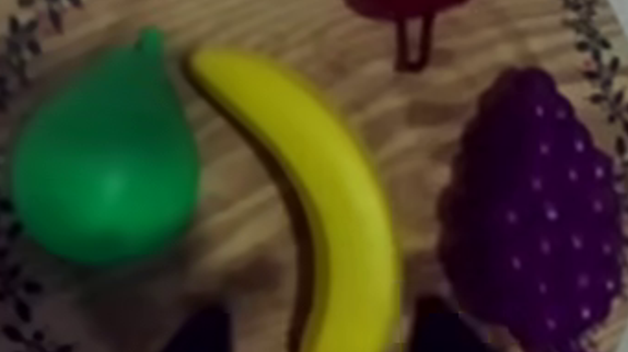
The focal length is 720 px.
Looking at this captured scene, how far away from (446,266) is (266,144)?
3.92 inches

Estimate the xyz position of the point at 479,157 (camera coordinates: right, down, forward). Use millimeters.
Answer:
(70, -8, 298)

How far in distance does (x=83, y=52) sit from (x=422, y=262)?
0.560ft

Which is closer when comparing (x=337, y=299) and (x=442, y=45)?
(x=337, y=299)

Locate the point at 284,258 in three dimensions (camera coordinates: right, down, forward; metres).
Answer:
(-0.012, 0.035, 0.299)

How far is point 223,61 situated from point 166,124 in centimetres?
4.4

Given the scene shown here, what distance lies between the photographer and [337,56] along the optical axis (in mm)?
306

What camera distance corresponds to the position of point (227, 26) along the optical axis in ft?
0.966

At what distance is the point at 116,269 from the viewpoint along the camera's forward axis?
28.2 centimetres

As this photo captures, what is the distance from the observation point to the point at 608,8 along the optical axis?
0.328 metres

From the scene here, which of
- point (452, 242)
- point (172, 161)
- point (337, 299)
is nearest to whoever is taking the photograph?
point (172, 161)

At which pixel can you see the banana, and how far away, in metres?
(337, 211), 0.265 metres

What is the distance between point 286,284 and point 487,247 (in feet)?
0.279

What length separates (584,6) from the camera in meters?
0.325

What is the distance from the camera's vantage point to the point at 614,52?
1.077 feet

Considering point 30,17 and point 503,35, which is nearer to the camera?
point 30,17

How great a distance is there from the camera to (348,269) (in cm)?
26.7

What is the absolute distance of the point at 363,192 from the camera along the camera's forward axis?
0.868 feet
